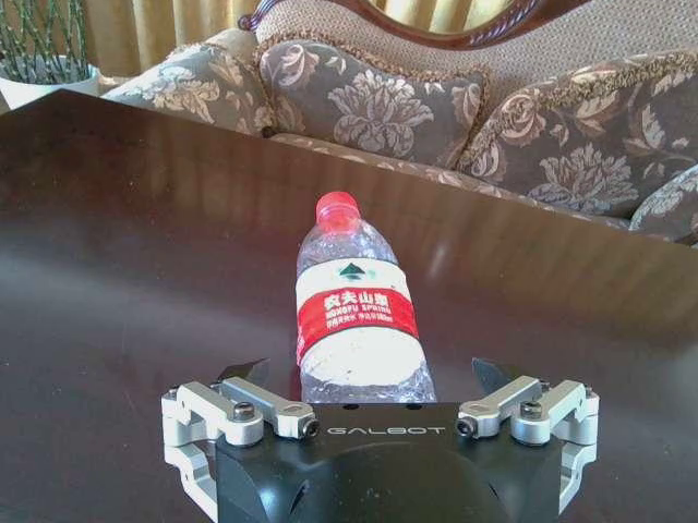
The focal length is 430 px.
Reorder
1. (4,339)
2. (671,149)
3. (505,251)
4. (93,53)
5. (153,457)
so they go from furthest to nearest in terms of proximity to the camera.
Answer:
(93,53) → (671,149) → (505,251) → (4,339) → (153,457)

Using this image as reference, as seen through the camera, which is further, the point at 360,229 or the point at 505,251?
the point at 505,251

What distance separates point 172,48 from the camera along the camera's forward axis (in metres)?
2.10

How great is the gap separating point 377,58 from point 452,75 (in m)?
0.23

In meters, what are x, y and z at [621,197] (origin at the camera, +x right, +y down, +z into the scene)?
(0.809, -0.209, 1.273)

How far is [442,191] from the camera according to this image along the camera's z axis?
43.8 centimetres

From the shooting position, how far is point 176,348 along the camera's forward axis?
0.850ft

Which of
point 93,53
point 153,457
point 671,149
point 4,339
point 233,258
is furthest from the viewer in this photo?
point 93,53

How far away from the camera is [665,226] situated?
3.523ft

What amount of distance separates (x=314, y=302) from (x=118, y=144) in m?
0.30

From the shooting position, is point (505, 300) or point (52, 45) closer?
point (505, 300)

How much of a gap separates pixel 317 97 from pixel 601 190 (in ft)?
2.91

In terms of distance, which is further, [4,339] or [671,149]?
[671,149]

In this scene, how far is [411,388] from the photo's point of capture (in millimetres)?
200

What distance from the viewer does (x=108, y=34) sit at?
6.908 feet

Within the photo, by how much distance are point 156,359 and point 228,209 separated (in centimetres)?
15.2

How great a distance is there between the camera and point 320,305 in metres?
0.23

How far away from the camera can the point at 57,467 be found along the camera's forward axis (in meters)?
0.20

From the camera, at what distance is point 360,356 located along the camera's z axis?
205 millimetres

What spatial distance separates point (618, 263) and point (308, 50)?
44.28 inches

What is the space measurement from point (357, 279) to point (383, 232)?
0.14 meters

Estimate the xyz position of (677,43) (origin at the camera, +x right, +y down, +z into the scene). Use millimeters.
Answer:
(939, -645, 1224)

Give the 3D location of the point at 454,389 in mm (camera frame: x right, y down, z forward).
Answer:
(65, 76, 268)
